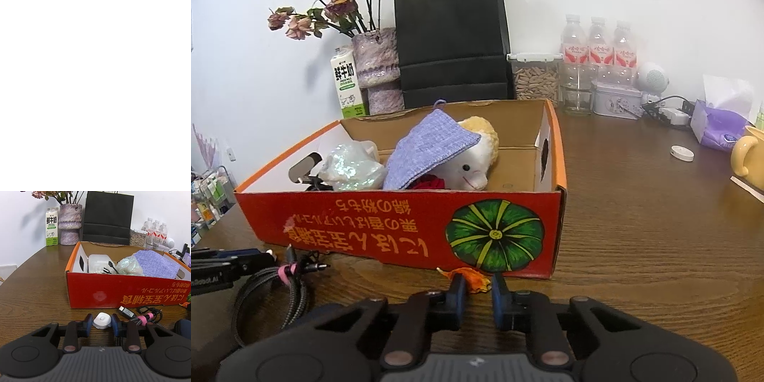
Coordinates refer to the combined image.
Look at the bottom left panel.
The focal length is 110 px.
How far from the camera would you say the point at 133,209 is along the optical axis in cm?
55.2

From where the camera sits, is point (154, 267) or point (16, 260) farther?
point (16, 260)

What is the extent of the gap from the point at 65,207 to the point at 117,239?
33.7cm

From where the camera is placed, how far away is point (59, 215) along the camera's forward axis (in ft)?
1.677

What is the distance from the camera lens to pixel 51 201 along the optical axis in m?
0.507

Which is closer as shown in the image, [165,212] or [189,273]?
[189,273]

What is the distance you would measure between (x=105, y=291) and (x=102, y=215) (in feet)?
1.666

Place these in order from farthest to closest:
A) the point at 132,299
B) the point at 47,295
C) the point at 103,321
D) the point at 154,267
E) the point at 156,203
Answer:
the point at 156,203
the point at 154,267
the point at 47,295
the point at 132,299
the point at 103,321

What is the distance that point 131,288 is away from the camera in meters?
0.165

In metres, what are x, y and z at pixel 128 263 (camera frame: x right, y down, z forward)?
(0.070, -0.049, 0.223)

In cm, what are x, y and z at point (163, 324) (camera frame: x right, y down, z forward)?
(12.6, 6.9, 16.6)

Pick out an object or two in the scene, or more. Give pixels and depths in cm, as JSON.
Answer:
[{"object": "red cardboard box", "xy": [132, 292], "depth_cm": 17.1}, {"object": "small white charger", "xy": [102, 320], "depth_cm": 15.3}]

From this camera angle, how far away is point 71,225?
0.508m

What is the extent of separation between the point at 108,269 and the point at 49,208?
1.847 ft

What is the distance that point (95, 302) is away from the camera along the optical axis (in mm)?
182

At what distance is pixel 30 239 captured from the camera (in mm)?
637

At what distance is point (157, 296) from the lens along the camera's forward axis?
18.1 centimetres

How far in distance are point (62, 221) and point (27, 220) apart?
0.332m
